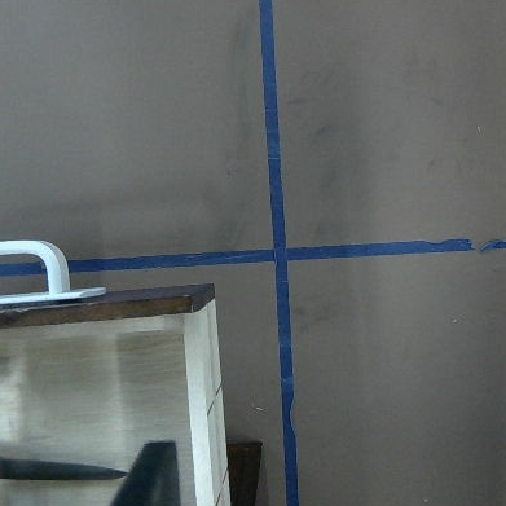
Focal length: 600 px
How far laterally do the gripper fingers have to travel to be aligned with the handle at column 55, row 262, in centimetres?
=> It's 15.4 centimetres to the left.
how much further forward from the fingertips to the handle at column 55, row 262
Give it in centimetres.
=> Something like 17.3 centimetres.
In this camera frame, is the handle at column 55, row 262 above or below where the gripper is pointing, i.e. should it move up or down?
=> Shift up, then it points at the handle at column 55, row 262.
